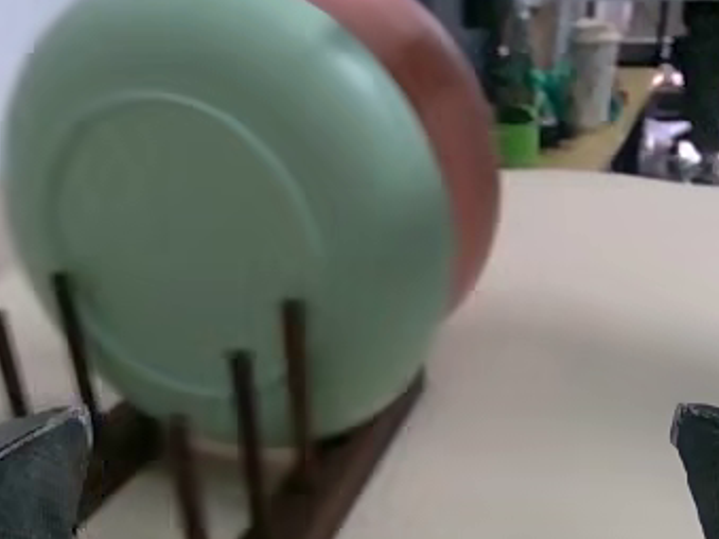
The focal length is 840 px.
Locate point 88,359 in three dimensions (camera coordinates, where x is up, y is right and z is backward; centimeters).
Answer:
(-3.9, -11.6, -35.0)

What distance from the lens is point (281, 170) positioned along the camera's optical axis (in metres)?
0.283

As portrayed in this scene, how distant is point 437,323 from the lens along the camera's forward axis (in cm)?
32.1

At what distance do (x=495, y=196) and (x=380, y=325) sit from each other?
8.9 cm

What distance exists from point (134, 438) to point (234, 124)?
0.513ft

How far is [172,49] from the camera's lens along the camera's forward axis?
284 mm

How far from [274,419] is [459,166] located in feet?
0.402

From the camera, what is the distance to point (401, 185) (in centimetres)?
28.6

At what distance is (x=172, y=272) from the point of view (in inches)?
12.52

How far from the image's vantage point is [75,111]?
0.306 metres

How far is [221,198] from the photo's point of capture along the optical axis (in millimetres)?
297

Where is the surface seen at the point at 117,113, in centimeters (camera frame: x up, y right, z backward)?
(5.5, -8.6, -29.9)

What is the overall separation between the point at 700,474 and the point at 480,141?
0.258 meters

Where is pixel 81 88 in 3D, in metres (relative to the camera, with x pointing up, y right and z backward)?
(0.065, -0.100, -0.302)

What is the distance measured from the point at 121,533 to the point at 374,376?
0.391 feet

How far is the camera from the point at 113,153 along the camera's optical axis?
0.306 metres

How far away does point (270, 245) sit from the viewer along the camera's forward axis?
0.975 feet

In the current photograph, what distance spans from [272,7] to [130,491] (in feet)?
0.667
